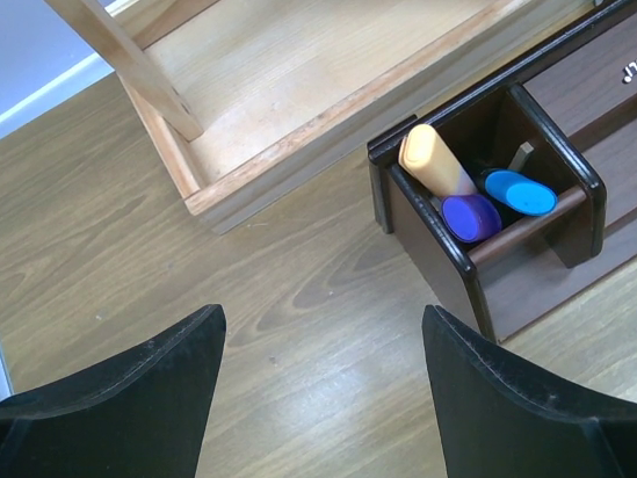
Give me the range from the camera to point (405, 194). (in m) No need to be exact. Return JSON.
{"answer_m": 0.23}

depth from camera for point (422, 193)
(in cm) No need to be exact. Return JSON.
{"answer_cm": 23}

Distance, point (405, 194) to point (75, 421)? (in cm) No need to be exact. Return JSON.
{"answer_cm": 19}

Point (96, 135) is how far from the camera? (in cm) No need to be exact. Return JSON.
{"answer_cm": 46}

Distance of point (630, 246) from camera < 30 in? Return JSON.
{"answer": true}

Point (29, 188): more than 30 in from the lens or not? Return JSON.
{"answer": false}

